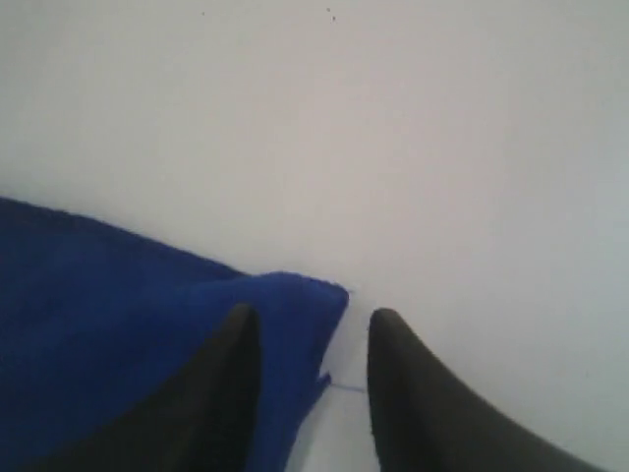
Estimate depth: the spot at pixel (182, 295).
Depth: 16.0 centimetres.
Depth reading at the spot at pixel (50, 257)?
Estimated at 16.8 centimetres.
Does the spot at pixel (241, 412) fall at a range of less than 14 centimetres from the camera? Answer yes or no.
Yes
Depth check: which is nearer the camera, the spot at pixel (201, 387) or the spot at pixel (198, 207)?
The nearer one is the spot at pixel (201, 387).
